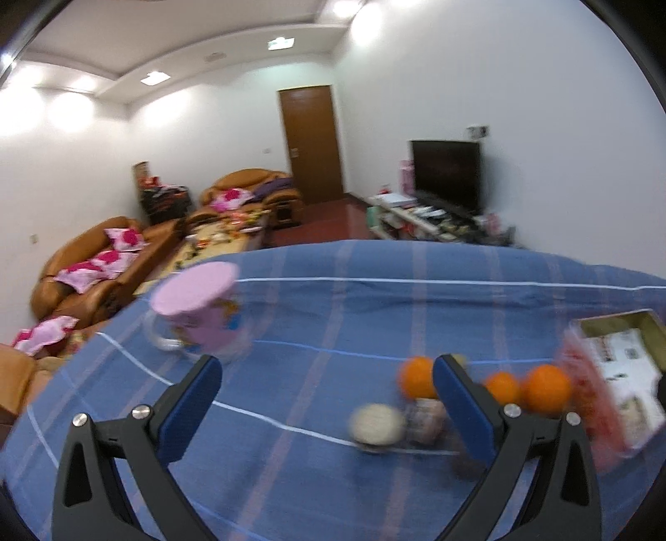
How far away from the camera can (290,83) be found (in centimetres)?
315.8

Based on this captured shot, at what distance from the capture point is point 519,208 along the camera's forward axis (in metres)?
1.05

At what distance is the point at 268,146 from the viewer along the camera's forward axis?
11.756ft

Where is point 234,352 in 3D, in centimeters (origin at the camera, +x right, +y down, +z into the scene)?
(-9.5, 7.1, 24.9)

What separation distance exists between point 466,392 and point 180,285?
0.830 ft

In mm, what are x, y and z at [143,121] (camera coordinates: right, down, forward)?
(-3061, -2758, 2804)

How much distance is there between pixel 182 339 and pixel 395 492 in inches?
8.63

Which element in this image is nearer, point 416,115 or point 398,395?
point 398,395

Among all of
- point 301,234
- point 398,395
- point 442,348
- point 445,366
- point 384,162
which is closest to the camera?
point 445,366

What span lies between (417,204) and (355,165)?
2.11m

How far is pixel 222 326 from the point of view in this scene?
0.23 m

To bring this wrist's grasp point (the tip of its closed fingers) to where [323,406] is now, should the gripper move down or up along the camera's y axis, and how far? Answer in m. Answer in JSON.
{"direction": "down", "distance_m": 0.061}

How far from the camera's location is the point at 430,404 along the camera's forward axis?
0.468 ft

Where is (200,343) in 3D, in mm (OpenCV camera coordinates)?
(-120, 57, 220)

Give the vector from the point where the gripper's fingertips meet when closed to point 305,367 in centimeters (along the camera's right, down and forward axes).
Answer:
(-1.8, 4.1, 9.3)

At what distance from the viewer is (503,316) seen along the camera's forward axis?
21.1cm

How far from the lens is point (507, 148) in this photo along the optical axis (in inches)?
39.06

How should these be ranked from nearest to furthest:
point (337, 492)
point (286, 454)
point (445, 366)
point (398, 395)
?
point (445, 366) < point (337, 492) < point (286, 454) < point (398, 395)

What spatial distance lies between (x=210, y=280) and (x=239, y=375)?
0.10 metres

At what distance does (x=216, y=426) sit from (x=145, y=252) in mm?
2678

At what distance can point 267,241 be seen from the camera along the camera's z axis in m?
2.05

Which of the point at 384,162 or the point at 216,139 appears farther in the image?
the point at 216,139

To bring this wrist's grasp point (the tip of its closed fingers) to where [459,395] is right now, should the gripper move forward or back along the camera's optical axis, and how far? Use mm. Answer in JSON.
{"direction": "back", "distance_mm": 53}

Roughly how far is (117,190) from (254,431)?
174.51 inches

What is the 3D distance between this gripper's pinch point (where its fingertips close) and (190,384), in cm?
7.2

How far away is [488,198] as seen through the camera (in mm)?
1284

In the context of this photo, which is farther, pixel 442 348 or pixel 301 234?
pixel 301 234
